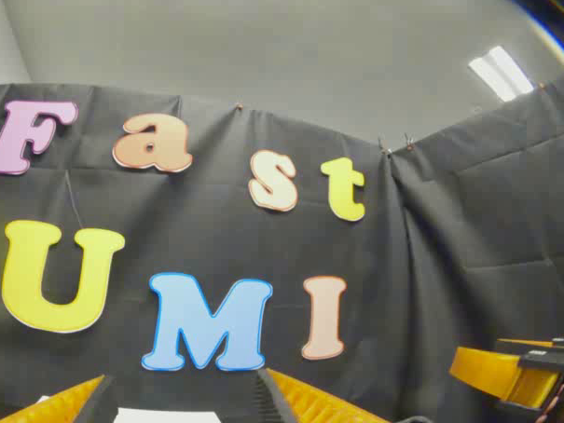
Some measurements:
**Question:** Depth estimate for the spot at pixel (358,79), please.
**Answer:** around 233.5 cm

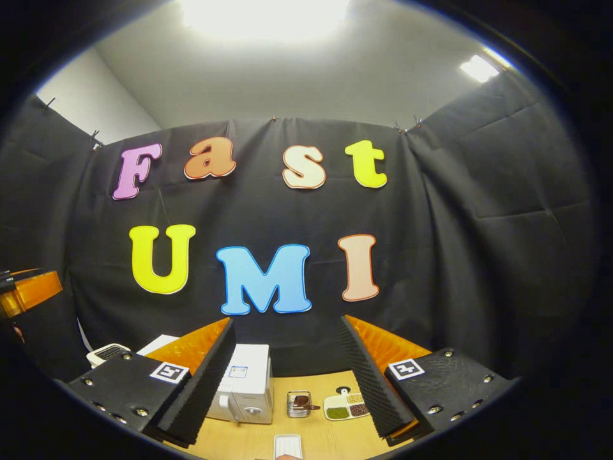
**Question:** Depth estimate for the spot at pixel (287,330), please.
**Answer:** around 68.2 cm

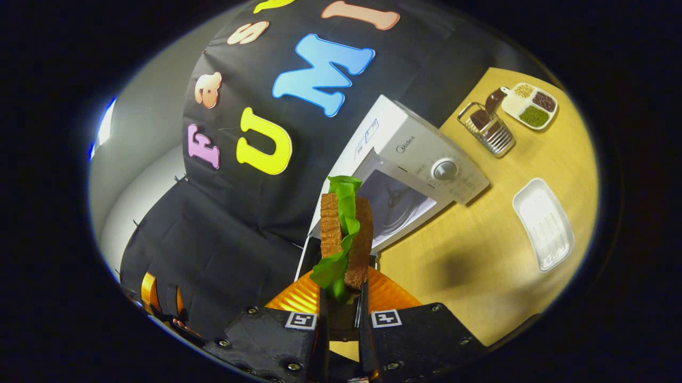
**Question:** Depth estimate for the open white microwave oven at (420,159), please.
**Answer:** around 23.5 cm

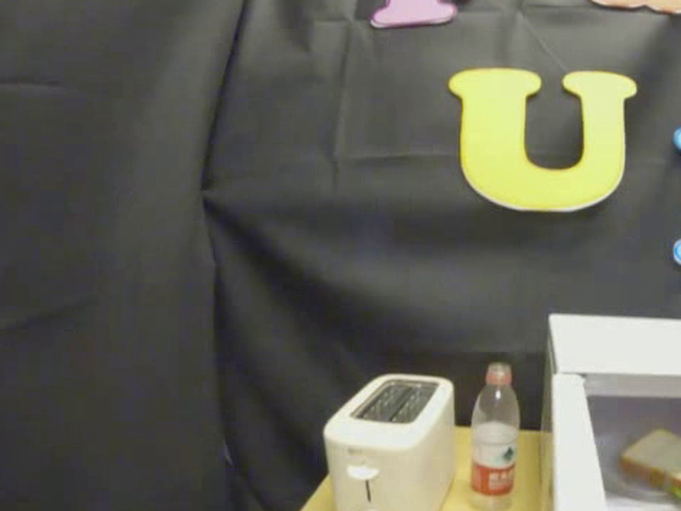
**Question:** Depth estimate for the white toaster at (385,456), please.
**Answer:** around 45.3 cm

